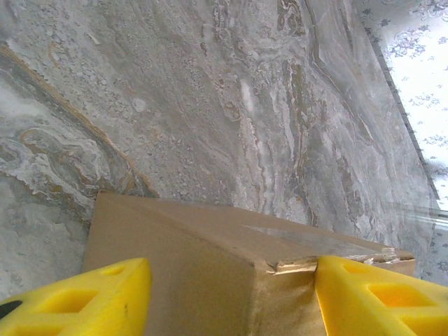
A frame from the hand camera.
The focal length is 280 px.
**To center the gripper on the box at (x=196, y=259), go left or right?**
left

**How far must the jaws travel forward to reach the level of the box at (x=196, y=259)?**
0.6 cm

